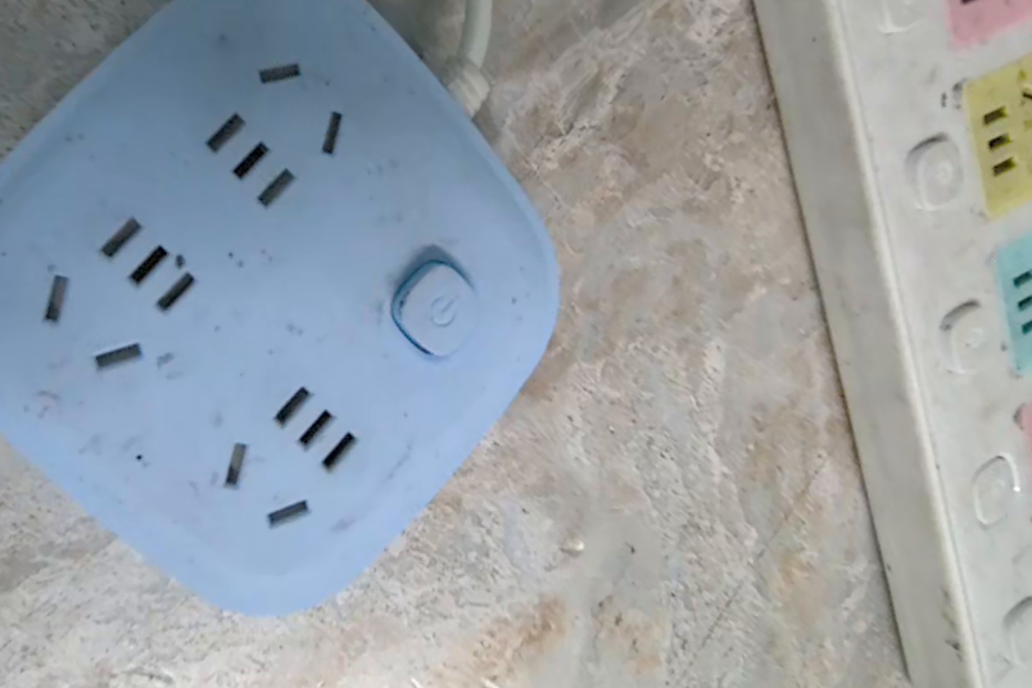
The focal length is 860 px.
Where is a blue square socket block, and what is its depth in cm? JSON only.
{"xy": [240, 289], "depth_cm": 15.8}
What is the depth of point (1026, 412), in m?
0.234
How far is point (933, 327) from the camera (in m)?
0.220
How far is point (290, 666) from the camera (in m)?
0.198
